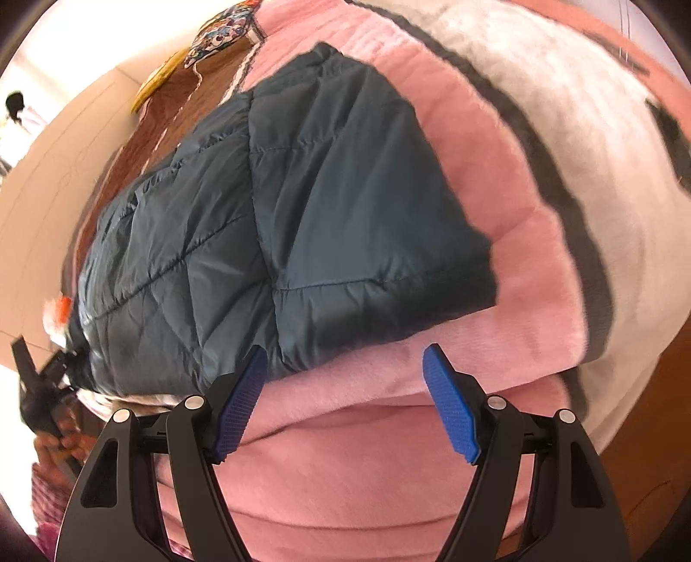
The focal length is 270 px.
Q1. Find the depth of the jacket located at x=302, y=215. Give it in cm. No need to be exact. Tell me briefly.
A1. It's 17 cm away.

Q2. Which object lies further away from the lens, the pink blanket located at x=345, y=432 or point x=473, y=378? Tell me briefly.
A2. The pink blanket located at x=345, y=432 sits farther back.

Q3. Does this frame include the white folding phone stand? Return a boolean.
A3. False

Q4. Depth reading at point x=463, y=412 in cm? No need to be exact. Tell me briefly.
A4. 7 cm, roughly.

